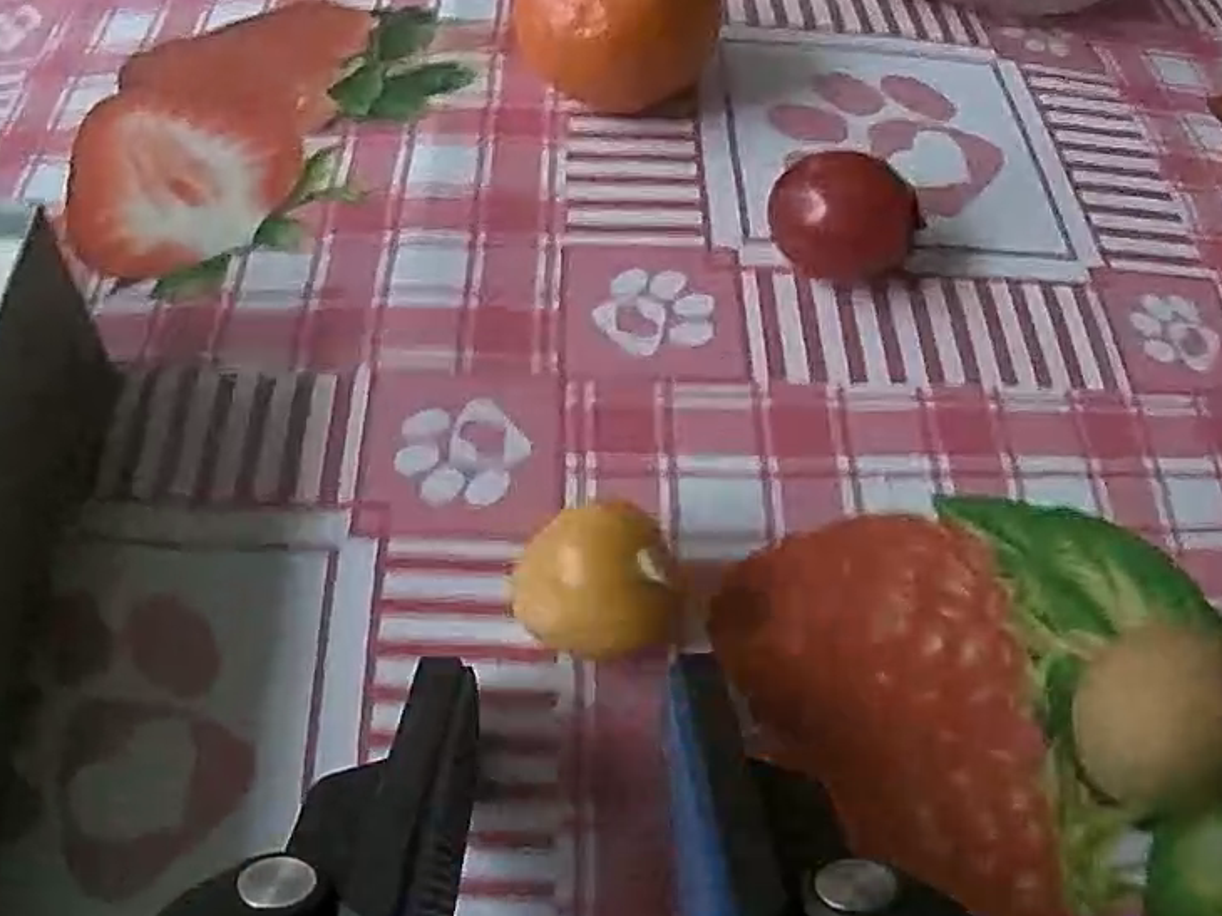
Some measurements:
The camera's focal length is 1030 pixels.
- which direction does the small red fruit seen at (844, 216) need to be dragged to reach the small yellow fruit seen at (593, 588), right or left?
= left
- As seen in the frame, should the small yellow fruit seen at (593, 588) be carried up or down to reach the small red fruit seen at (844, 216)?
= up
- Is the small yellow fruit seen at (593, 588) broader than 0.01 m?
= yes
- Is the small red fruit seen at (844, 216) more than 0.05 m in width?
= no
